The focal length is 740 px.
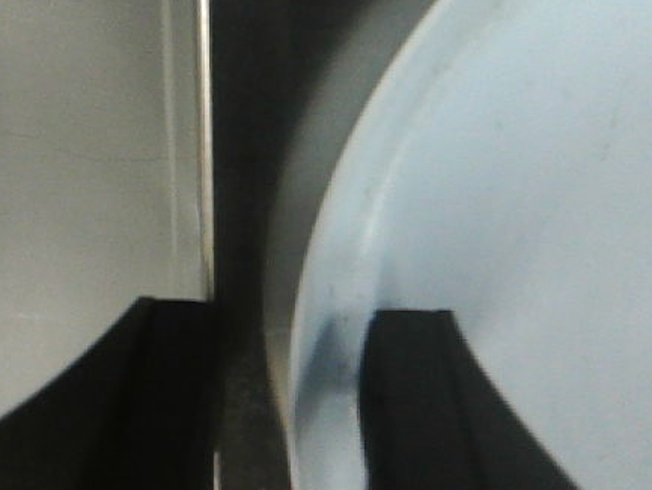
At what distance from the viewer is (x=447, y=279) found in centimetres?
12.7

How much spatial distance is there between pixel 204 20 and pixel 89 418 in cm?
6.1

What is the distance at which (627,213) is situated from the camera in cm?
13.2

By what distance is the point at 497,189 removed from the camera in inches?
4.94

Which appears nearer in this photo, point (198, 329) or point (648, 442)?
point (198, 329)

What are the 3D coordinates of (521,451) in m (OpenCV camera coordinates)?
(0.021, 0.022, 0.084)

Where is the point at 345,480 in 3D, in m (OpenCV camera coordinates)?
(0.003, 0.039, 0.127)

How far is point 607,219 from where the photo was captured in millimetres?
132

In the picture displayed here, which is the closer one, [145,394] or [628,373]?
[145,394]

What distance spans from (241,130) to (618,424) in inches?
3.46

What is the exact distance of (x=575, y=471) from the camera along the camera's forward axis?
0.468 feet

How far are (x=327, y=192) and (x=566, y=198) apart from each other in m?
0.04

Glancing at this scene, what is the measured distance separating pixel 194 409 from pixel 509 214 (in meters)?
0.07

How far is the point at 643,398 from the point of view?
143 mm

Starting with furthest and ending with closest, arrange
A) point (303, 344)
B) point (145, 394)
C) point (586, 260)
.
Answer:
point (586, 260) > point (303, 344) > point (145, 394)

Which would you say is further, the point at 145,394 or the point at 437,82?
the point at 437,82

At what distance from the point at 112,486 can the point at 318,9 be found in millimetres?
73

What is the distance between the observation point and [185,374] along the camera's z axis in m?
0.10

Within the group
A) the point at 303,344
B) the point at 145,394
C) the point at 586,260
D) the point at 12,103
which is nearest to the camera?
the point at 145,394

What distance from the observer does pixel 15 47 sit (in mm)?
841

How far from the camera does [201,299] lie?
0.12 metres

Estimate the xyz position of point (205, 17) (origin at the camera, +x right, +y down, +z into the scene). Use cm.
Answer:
(-1.8, -3.4, 10.9)

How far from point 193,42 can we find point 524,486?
0.247ft
